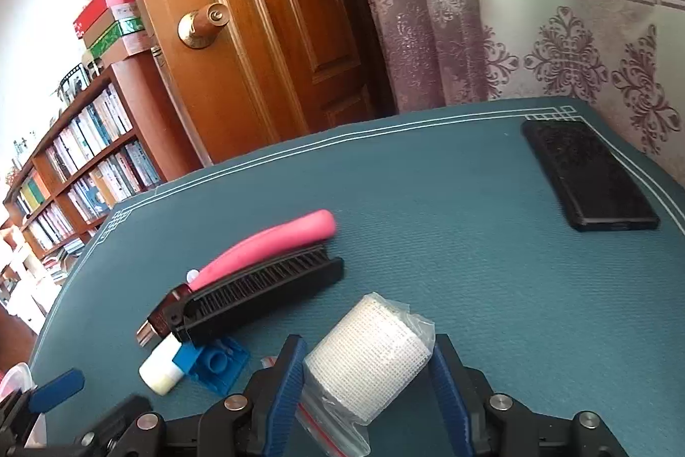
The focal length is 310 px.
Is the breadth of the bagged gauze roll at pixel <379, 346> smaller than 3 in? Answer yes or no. Yes
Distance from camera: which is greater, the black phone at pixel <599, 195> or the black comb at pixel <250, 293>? The black phone, it's more distant.
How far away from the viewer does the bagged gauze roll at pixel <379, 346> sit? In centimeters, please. Looks like 10.4 cm.
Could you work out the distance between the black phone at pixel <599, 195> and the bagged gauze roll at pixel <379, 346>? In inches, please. Estimated: 7.5 in.
